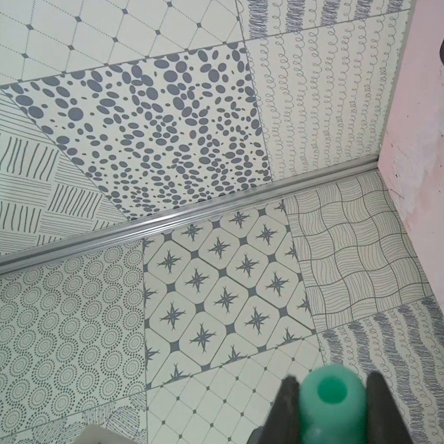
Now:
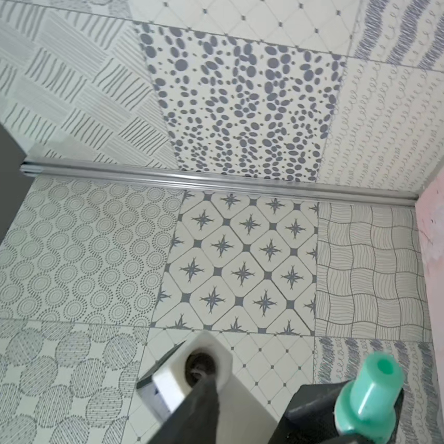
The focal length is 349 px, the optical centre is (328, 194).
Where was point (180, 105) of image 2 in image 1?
[96, 155]
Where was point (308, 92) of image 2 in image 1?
[222, 93]
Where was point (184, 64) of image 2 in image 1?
[78, 112]
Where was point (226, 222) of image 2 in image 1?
[194, 254]
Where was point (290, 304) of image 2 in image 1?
[282, 311]
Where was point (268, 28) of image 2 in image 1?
[147, 41]
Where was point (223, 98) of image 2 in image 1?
[137, 132]
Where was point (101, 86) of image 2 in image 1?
[3, 167]
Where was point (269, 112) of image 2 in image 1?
[192, 129]
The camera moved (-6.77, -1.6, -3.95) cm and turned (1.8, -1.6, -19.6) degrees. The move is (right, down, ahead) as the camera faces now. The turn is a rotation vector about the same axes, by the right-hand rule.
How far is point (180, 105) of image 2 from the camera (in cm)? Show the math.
Same point in image 1: (96, 155)
Lens distortion: small, but non-square pixels can throw off triangulation
Estimated depth: about 67.6 cm
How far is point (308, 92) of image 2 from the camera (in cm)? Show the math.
Same point in image 1: (222, 93)
Lens distortion: small, but non-square pixels can throw off triangulation
Estimated depth: about 64.5 cm
